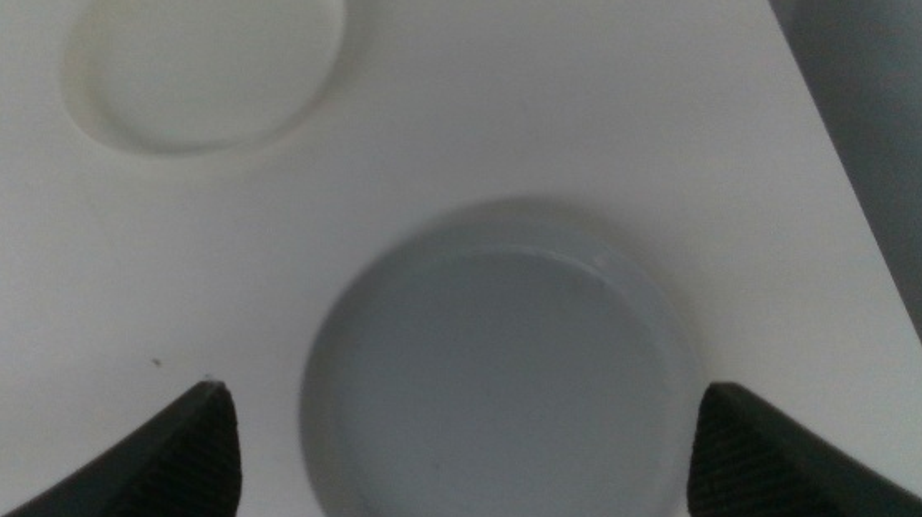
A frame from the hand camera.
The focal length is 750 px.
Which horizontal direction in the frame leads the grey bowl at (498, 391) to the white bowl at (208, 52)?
Left
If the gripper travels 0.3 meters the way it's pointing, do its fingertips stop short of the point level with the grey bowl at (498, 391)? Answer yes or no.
No
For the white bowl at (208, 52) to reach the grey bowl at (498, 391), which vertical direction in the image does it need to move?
Down
